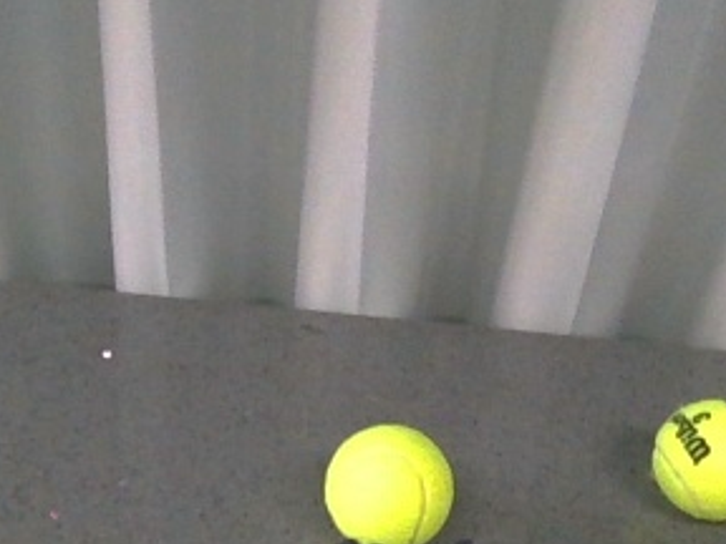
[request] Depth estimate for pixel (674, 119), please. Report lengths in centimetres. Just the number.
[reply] 67.6
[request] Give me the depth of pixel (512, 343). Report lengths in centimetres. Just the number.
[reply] 73.8
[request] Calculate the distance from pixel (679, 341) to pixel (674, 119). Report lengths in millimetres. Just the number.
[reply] 182
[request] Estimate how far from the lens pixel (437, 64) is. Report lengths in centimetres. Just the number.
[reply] 65.9
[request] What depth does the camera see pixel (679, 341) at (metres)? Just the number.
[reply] 0.771
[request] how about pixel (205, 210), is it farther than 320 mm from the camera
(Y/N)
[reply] Y
